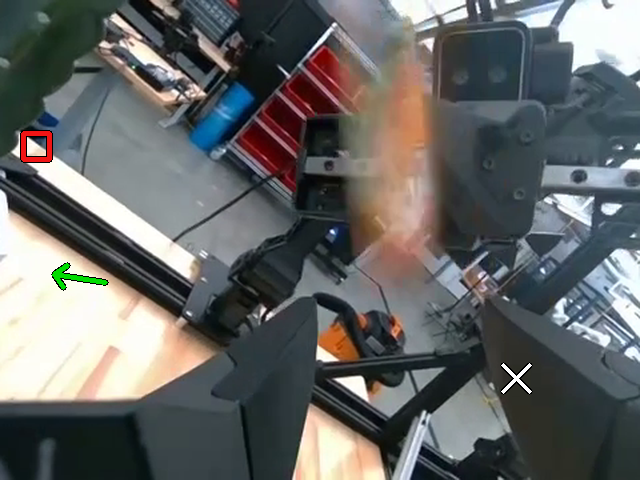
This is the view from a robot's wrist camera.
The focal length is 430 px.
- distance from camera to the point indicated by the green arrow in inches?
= 21.2
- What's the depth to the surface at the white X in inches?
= 3.3
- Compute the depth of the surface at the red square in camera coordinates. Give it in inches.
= 27.5
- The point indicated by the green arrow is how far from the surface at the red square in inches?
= 10.7
